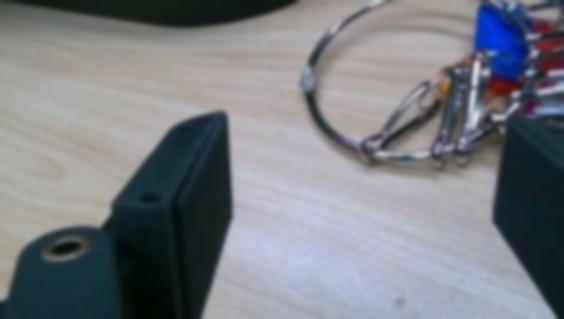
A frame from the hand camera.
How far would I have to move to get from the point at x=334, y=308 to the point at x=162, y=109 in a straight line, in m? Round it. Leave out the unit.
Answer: 0.12
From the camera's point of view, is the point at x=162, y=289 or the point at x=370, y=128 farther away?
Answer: point at x=370, y=128
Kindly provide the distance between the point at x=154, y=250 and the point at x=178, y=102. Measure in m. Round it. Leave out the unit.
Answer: 0.15
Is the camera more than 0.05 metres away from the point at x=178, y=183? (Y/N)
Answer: Y
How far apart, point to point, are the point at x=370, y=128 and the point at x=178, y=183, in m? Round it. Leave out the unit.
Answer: 0.12
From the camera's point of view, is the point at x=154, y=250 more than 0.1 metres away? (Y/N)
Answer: N
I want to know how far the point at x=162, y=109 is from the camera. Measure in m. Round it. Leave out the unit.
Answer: 0.22
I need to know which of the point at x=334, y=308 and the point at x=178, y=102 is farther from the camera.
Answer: point at x=178, y=102
